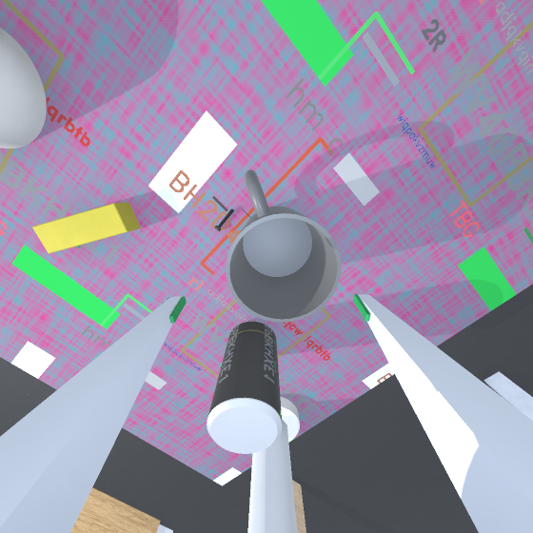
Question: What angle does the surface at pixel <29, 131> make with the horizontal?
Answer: 85 deg.

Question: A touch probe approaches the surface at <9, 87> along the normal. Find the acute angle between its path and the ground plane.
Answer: 2 deg.

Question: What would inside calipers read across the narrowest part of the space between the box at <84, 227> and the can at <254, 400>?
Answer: 168 mm.

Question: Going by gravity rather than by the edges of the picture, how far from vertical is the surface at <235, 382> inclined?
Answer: 0 deg.

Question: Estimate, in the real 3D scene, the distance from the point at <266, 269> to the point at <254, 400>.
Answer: 136 mm.

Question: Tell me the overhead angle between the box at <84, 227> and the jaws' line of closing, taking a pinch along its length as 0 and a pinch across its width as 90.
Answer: 14 deg.

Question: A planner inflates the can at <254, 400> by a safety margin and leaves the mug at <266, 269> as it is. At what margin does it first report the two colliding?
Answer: 64 mm.

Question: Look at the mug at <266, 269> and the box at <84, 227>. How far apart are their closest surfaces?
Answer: 116 mm.

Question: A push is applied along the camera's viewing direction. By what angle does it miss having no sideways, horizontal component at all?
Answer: 19 deg.

